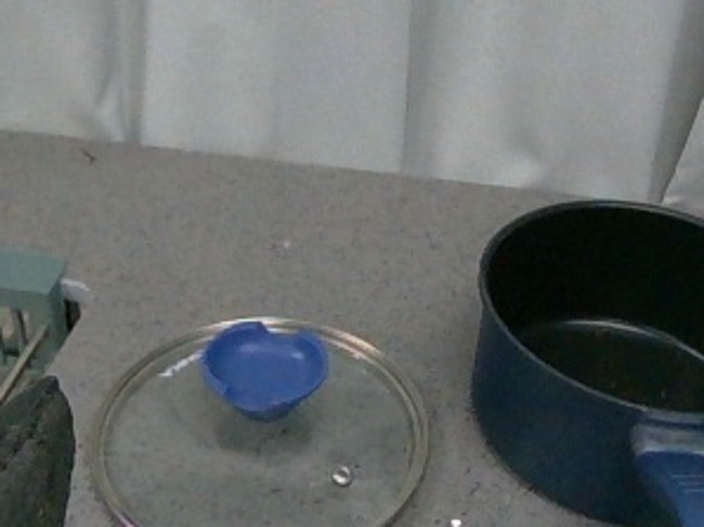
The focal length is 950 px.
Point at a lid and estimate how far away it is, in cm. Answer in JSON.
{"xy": [279, 480], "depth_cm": 46.0}
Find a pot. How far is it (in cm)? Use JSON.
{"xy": [653, 350], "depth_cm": 55.1}
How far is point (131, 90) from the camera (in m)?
0.722
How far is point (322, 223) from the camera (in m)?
0.654
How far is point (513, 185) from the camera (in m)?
0.712
